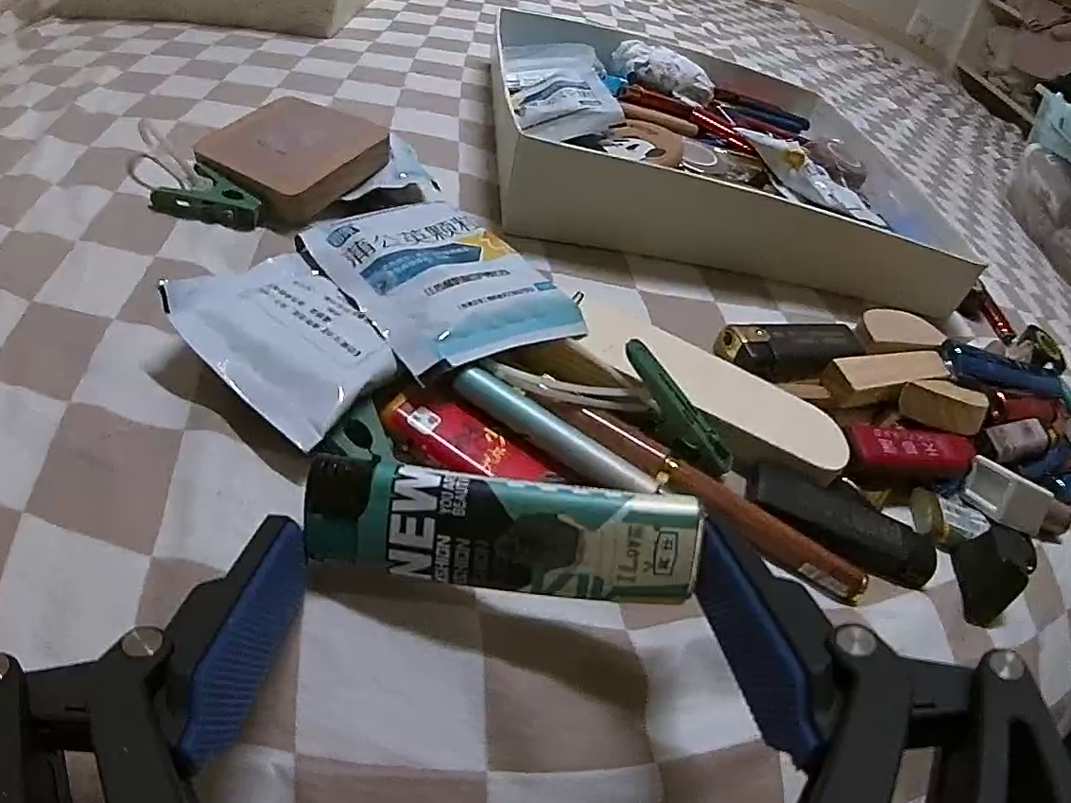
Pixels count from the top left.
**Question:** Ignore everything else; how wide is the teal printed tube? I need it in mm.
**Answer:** 21 mm

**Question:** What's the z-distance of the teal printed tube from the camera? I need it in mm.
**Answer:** 110 mm

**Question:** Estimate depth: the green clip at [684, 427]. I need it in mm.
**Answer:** 171 mm

